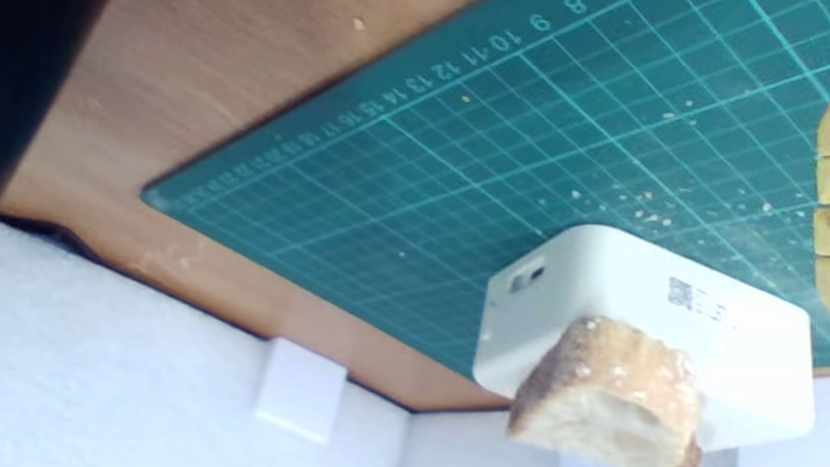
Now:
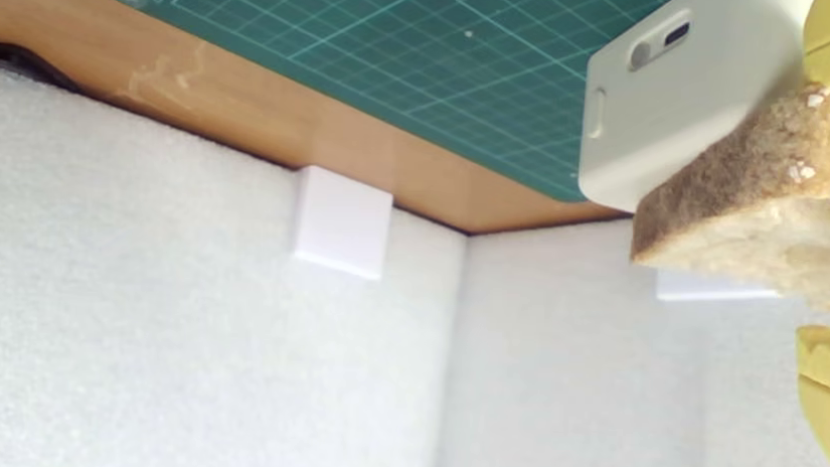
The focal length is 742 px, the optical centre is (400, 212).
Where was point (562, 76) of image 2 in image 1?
[472, 290]
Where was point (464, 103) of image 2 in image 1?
[402, 300]
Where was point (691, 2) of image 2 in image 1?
[546, 253]
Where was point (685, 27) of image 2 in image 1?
[542, 269]
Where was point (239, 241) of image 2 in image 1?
[210, 397]
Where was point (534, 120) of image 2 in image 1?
[456, 319]
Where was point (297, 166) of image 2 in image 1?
[267, 337]
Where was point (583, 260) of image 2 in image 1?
[504, 442]
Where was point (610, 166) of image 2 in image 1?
[493, 361]
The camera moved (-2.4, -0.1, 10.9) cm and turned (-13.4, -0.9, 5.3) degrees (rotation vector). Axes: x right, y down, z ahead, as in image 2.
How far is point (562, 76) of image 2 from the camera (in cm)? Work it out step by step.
Same point in image 1: (472, 290)
Lens distortion: small
Without the rotation = (472, 290) rotated by (13.4, 0.9, -5.3) degrees = (483, 108)
Shift in x = 483 - 562 = -79 px
Pixels from centre = 483 - 400 = 83 px
Depth = (focal length · move right - pixels from centre · move ahead) / shift = (742 · (-2.4) - 83 · 10.9) / (-79) = (-1780.8 - 904.7) / (-79) = -2685.5 / (-79) = 34.0 cm
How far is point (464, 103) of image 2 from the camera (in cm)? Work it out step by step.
Same point in image 1: (402, 300)
Lens distortion: small
Without the rotation = (402, 300) rotated by (13.4, 0.9, -5.3) degrees = (414, 125)
Shift in x = 414 - 464 = -50 px
Pixels from centre = 414 - 400 = 14 px
Depth = (focal length · move right - pixels from centre · move ahead) / shift = (742 · (-2.4) - 14 · 10.9) / (-50) = (-1780.8 - 152.6) / (-50) = -1933.4 / (-50) = 38.7 cm
